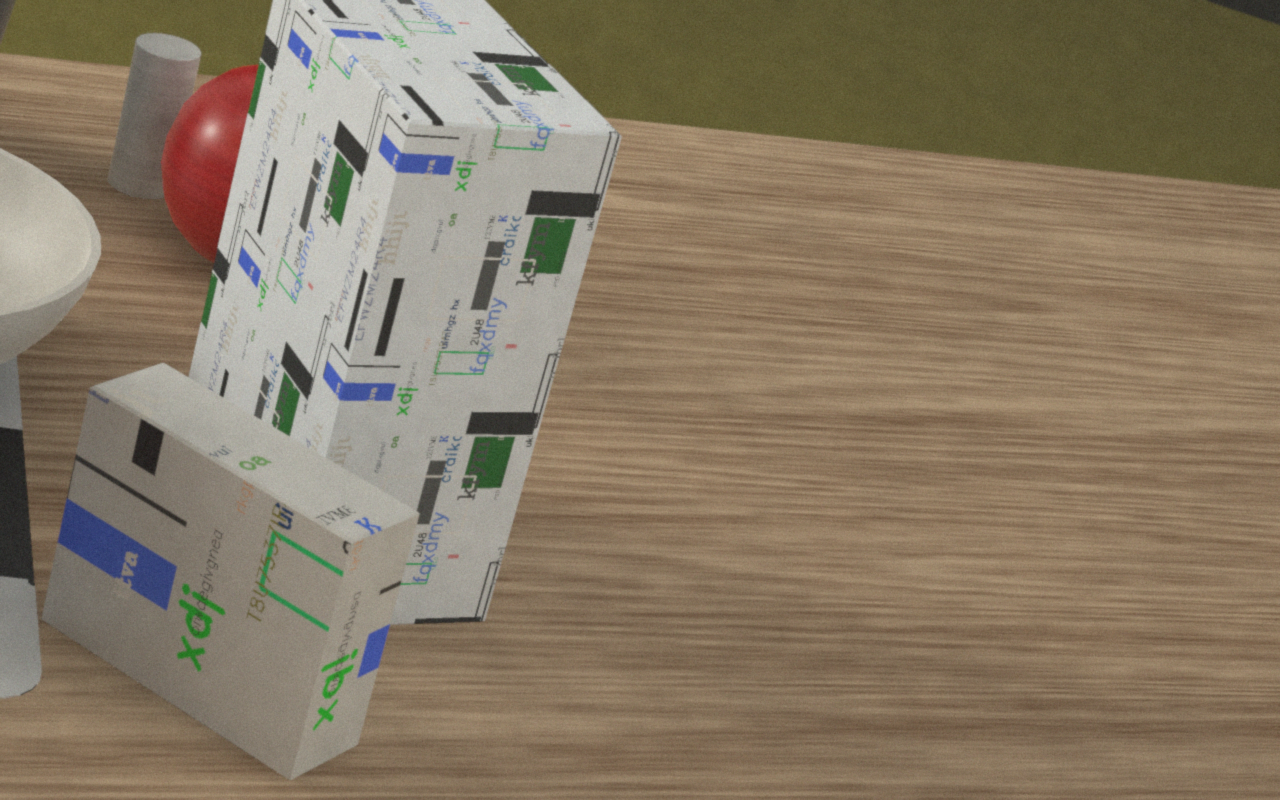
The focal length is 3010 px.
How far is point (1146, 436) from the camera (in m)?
1.12
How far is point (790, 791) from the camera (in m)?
0.83
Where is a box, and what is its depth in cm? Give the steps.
Location: (227, 567)
Opposite edges: (70, 480), (379, 661)
Span in the image = sqrt((379 - 70)^2 + (661 - 480)^2) = 358 px
Physical span: about 9.4 cm
Depth = focal length * physical span / span in the image = 3010 * 9.4 / 358 = 79.0 cm
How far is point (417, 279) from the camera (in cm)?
79.8
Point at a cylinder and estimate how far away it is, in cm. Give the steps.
Location: (151, 111)
Opposite edges: (137, 197), (171, 35)
Span in the image = sqrt((171 - 137)^2 + (197 - 35)^2) = 166 px
Physical span: about 5.9 cm
Depth = focal length * physical span / span in the image = 3010 * 5.9 / 166 = 107.0 cm
